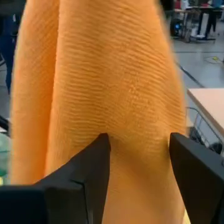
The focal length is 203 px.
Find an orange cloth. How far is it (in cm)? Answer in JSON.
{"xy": [101, 75], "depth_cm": 10.1}
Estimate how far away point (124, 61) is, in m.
0.100
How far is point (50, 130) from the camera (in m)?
0.111
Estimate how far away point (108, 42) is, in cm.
9.9
